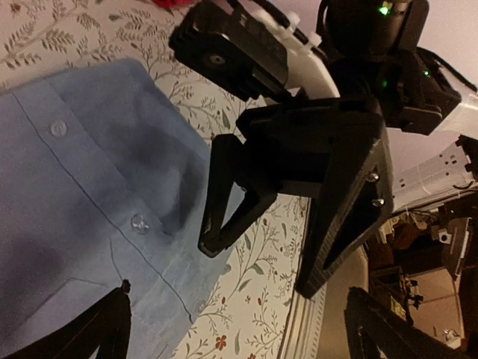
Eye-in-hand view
Determine if the end effector, advanced 30 cm along its pointing direction, would still be short of the floral table cover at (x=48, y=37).
Answer:
No
Estimate the distance from the camera to the cloth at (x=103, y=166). Use centimeters.
Answer:
18.6
In the gripper's own coordinates, how far up or down is the floral table cover from its approach axis, in centimeters?
Answer:
up 13.3
